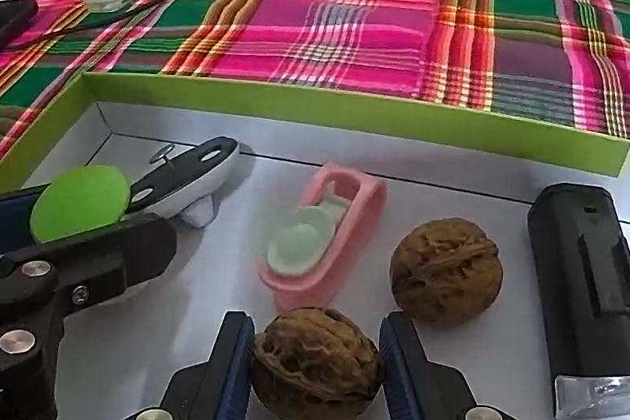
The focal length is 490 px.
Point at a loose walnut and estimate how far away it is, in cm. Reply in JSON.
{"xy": [445, 271], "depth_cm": 12.0}
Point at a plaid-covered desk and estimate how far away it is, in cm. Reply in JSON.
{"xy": [571, 19], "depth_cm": 22.7}
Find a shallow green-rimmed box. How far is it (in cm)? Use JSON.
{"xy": [355, 111], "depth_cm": 14.9}
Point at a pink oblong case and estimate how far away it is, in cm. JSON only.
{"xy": [323, 239], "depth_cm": 12.9}
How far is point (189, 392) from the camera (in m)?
0.085
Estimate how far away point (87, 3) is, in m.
0.300
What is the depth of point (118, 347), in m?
0.140
